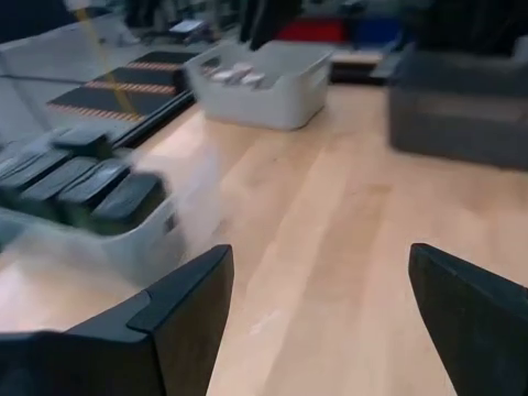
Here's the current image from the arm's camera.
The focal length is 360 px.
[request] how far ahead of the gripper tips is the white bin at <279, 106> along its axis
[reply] Estimated 0.393 metres.
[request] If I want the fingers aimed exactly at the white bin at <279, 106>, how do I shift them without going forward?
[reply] It needs 0.018 metres left and 0.013 metres up.
